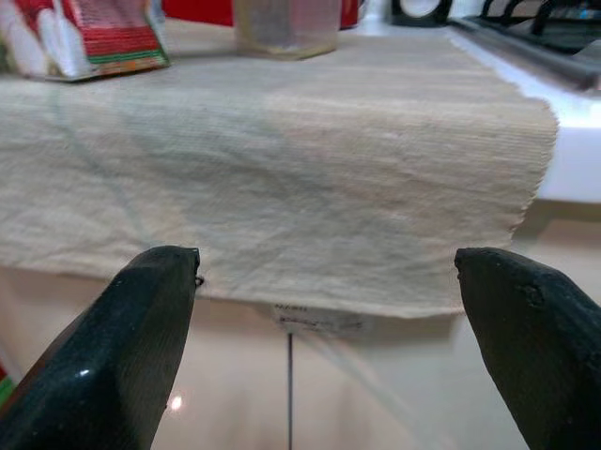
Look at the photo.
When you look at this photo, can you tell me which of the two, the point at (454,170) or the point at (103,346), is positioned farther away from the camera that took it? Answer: the point at (454,170)
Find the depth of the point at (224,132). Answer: about 170 mm
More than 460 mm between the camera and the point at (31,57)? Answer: no
